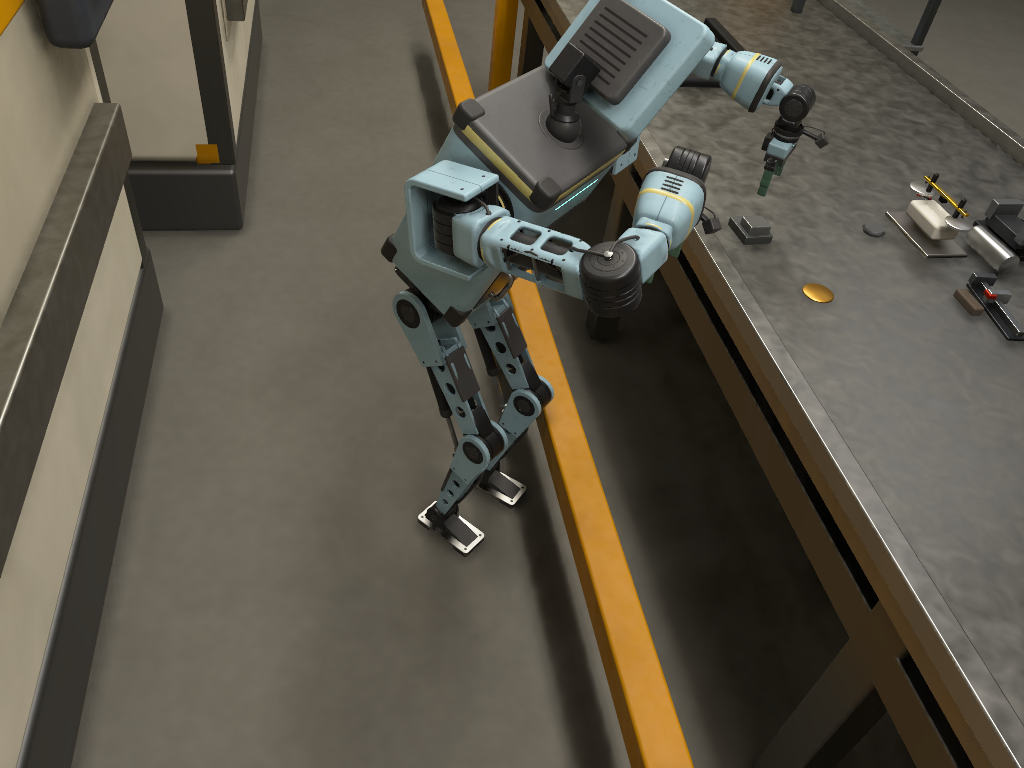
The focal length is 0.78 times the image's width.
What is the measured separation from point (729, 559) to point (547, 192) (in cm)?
143.7

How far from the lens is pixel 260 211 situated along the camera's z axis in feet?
11.54

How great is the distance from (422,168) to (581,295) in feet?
9.16

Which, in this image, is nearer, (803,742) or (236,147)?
(803,742)

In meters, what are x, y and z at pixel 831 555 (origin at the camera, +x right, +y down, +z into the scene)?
(0.635, 0.341, 1.608)

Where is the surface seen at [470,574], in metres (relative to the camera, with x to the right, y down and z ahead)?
(-0.118, 0.542, 2.301)

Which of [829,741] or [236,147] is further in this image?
[236,147]

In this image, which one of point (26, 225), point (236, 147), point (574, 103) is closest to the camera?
point (574, 103)

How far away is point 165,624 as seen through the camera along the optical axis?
6.875 feet

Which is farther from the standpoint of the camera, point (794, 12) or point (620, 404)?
point (794, 12)

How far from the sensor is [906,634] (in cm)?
136.9

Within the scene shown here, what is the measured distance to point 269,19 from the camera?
508.0 centimetres

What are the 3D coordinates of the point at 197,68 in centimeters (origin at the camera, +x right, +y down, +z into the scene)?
(-114.9, -115.2, 295.5)

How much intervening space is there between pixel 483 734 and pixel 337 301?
68.96 inches

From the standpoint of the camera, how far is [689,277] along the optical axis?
2223 millimetres

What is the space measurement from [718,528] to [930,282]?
0.94 m

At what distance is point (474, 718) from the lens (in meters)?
2.00

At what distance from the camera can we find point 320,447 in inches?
101.73

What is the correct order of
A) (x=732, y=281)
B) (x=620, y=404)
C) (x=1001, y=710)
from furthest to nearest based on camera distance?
(x=620, y=404), (x=732, y=281), (x=1001, y=710)

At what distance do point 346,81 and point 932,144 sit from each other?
10.216 feet

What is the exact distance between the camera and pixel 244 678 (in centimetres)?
201.4

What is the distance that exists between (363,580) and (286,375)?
2.885ft

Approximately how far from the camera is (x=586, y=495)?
81.27 inches
